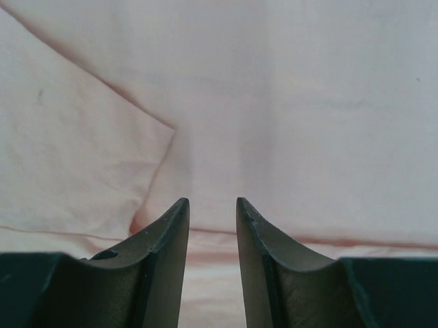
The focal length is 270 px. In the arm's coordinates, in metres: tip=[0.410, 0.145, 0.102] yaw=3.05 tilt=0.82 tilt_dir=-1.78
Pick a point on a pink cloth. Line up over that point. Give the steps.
Pink cloth: pixel (287, 110)
Going straight down, the gripper lands at: (201, 184)
Offset right in the image ≈ 0.075 m
Offset up in the image ≈ 0.064 m
Image right, in the arm's axes = (cos(yaw), sin(yaw)) = (cos(3.05), sin(3.05)) = (-0.996, 0.091)
Image up, in the arm's axes = (-sin(yaw), cos(yaw)) = (-0.091, -0.996)
Move = offset right · image right + offset up · image up = 0.075 · (-0.996, 0.091) + 0.064 · (-0.091, -0.996) = (-0.081, -0.057) m
Goal = tip + move = (0.410, 0.145) + (-0.081, -0.057) = (0.329, 0.088) m
Length of the move = √((-0.081)² + (-0.057)²) = 0.099 m
Lined up to begin with (within 0.02 m)? 0.099 ≥ 0.02, so no
